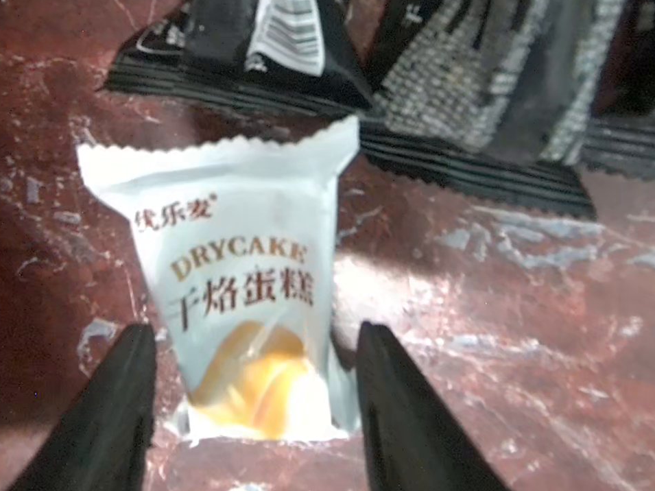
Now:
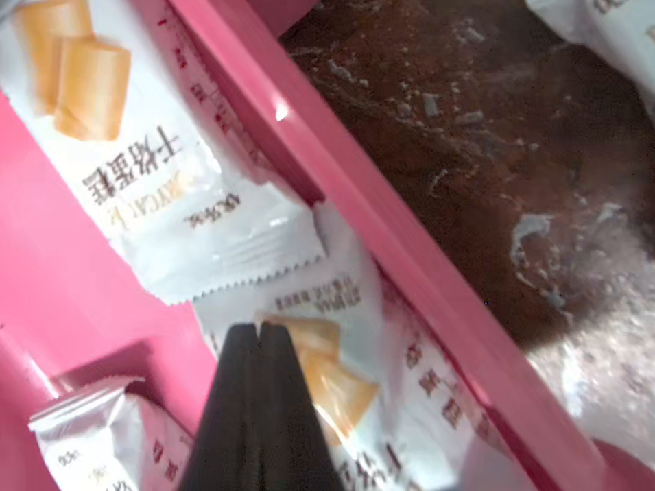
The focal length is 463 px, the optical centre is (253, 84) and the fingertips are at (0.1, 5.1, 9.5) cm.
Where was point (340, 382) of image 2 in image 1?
out of view
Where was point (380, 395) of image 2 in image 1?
out of view
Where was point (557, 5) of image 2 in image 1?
[111, 199]
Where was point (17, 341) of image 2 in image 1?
out of view
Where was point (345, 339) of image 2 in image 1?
out of view
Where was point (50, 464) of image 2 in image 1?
out of view
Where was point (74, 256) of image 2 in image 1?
out of view
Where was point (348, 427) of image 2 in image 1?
out of view
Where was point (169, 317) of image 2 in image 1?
out of view
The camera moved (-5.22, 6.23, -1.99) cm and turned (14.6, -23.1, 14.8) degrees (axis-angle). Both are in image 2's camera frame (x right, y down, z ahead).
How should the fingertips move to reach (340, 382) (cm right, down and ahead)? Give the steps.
In image 1: out of view, so can't triangulate
Depth by eye: about 9.7 cm
Right of the camera: about 1.8 cm
Down from the camera: about 5.8 cm
From the fingertips = (right, down, depth) - fingertips = (1.8, 5.8, 9.7) - (0.1, 5.1, 9.5) = (1.7, 0.7, 0.2) cm
Would the fingertips close on that exact spot? yes
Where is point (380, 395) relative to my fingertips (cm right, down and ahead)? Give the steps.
In image 1: out of view, so can't triangulate
Depth by eye: about 9.7 cm
Right of the camera: about 2.7 cm
Down from the camera: about 6.1 cm
From the fingertips = (right, down, depth) - fingertips = (2.7, 6.1, 9.7) - (0.1, 5.1, 9.5) = (2.6, 1.0, 0.2) cm
Would the fingertips close on that exact spot? maybe
